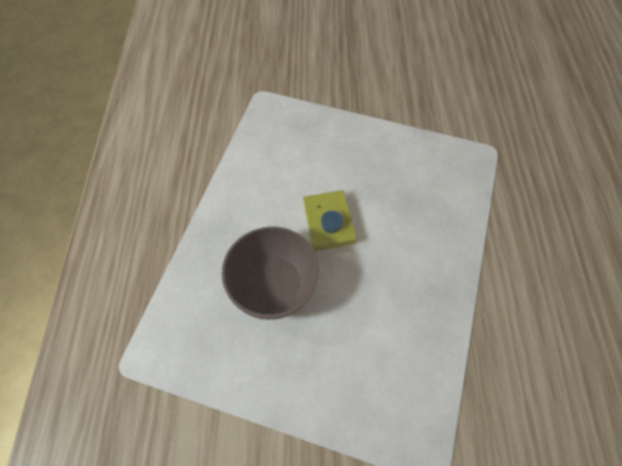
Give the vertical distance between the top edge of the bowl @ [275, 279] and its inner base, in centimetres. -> 3.5
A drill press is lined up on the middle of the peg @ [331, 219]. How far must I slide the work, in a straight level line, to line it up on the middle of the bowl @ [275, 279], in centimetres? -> 8.8
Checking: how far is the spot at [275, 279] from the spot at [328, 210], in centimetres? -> 9.5
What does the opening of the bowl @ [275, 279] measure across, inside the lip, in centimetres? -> 8.6
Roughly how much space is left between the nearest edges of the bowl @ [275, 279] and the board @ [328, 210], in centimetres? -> 1.6
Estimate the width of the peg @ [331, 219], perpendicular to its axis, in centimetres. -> 2.3
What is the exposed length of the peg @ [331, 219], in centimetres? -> 0.9
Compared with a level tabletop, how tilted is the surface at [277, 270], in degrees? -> 0
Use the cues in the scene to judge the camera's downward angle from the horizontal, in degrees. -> 63
